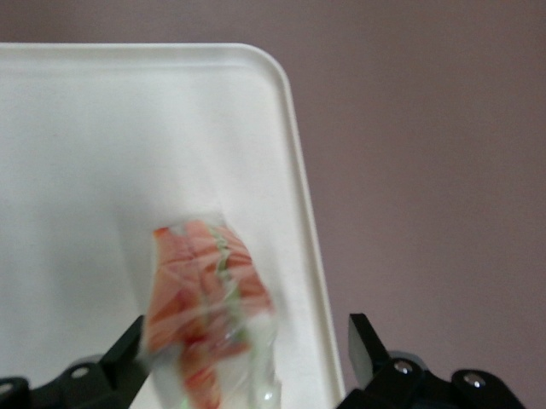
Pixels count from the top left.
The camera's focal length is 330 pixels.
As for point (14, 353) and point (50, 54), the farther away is point (50, 54).
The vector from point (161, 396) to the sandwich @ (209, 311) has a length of 4 cm.
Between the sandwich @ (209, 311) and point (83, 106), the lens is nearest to the sandwich @ (209, 311).
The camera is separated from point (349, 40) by 28 cm.
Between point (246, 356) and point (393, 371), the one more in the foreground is point (393, 371).
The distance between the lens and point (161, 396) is 13 cm.
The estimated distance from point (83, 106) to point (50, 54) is 4 cm.
